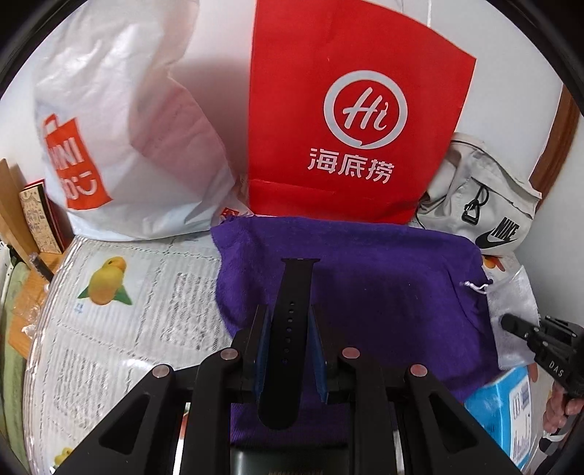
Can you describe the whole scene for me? A table with a fruit-patterned cover has a purple cloth spread over part of it, and a black gripper holds a dark, elongated object above the cloth. Behind it are a white plastic bag, a bright red bag with white lettering and a pale drawstring pouch. On the right, a second black gripper holds something whitish near a blue and white package, with part of a person's hand close by.
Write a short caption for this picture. A robot gripper reaches over a purple cloth on a cluttered table with shopping bags behind it.
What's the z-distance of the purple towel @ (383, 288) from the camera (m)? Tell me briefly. Around 0.234 meters.
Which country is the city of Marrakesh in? Marrakesh is in Morocco.
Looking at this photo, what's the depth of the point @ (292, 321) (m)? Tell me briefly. Estimated at 0.116 meters.
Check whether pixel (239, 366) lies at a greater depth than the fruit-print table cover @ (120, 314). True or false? False
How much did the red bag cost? The photo can't show that.
